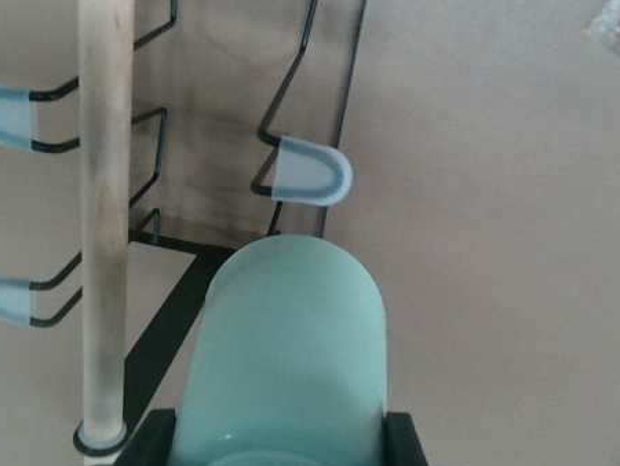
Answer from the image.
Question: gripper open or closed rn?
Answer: It's partly open, with the two black fingers apart on either side of the object between them.

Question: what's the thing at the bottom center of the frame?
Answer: It's a pale green, smooth, rounded object that looks like a cup.

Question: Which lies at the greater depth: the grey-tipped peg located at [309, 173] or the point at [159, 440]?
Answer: The grey-tipped peg located at [309, 173]

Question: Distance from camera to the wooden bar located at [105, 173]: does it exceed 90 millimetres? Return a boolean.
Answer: True

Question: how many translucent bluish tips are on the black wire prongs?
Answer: There are three of them in view.

